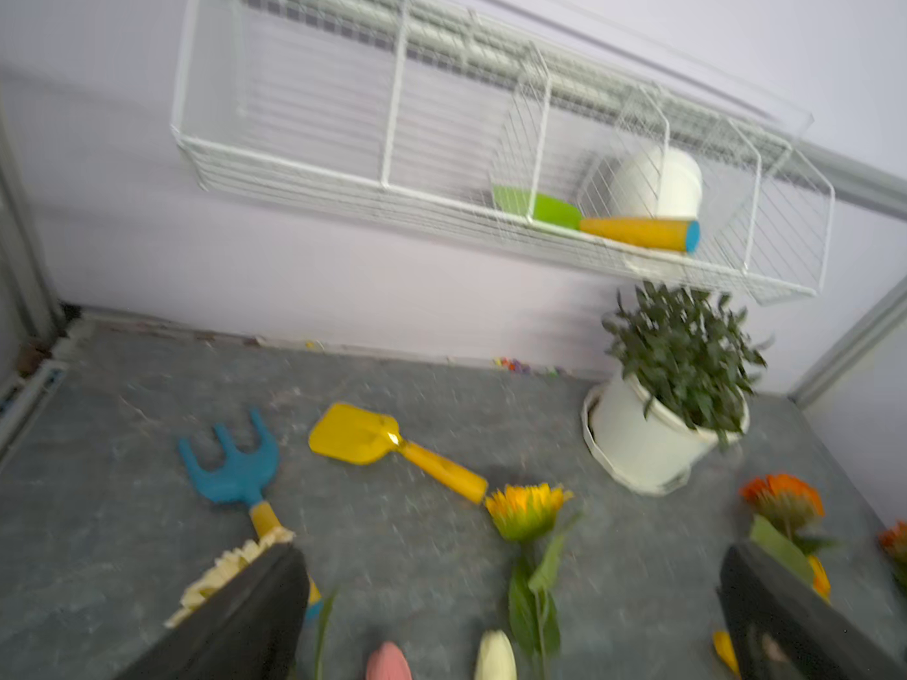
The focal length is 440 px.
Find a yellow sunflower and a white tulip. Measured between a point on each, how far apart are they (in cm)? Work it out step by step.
Yellow sunflower: pixel (524, 508), depth ≈ 44.1 cm
White tulip: pixel (494, 668), depth ≈ 36.0 cm
Gap in the image plane ≈ 9.4 cm
Depth gap = 44.1 − 36.0 = 8.1 cm
Distance = √(gap in the image plane² + depth gap²) = √(9.4² + 8.1²) = 12.4 cm
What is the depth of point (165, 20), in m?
0.365
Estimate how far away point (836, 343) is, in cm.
82.3
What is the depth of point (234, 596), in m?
0.079
